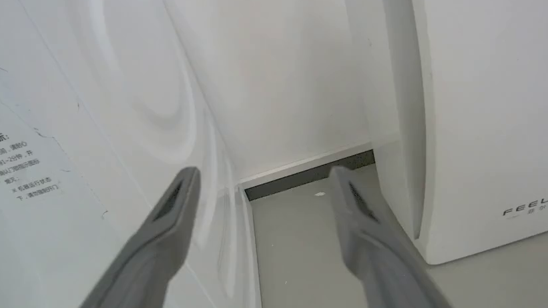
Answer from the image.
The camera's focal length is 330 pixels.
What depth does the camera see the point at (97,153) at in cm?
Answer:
23.0 cm.
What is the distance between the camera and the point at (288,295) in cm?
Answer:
61.1 cm.
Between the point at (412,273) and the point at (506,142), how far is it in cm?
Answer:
44.3 cm.
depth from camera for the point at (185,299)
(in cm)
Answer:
29.4 cm.
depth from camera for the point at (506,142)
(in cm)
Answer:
42.7 cm.
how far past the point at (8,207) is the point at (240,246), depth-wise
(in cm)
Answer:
36.7 cm.
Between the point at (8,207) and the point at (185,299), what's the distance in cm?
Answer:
16.2 cm.
